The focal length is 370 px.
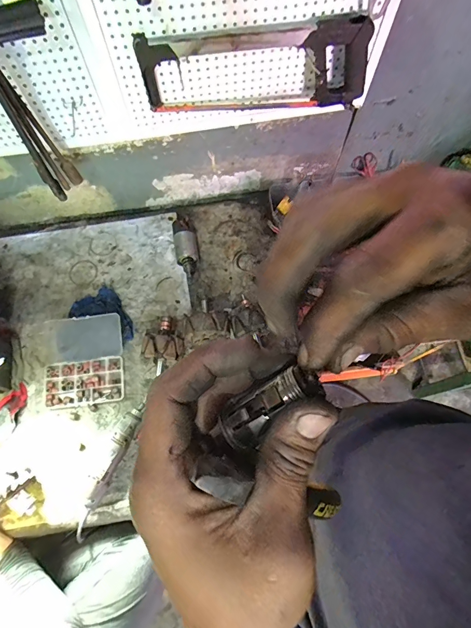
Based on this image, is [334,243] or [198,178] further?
[198,178]

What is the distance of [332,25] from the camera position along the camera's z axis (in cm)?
59.1

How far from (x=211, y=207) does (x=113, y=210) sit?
27.2cm

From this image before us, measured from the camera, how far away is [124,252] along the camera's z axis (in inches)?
37.59

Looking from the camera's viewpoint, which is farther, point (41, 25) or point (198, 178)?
point (198, 178)

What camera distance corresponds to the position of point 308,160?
100.0 cm

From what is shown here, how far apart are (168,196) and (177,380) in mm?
933

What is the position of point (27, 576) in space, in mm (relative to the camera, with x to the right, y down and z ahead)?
(-397, 500, 698)

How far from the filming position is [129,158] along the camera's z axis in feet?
2.822

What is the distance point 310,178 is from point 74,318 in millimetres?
741

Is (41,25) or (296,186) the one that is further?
(296,186)

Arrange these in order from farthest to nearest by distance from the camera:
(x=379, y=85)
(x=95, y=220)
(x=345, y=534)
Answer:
(x=95, y=220) → (x=379, y=85) → (x=345, y=534)

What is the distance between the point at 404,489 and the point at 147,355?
573 millimetres

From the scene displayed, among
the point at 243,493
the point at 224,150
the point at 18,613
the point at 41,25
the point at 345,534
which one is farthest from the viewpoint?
the point at 224,150

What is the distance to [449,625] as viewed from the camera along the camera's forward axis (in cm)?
18.5

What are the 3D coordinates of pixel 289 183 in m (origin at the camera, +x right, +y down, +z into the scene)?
(0.154, -0.375, 1.052)

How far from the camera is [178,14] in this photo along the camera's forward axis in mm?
556

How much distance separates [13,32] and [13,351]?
62.9cm

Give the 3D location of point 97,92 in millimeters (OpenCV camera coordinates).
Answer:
(-247, -395, 654)

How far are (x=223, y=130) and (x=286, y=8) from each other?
27.1 cm

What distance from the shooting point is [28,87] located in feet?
2.029

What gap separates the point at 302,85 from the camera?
2.328 ft

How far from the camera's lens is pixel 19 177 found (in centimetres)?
86.8
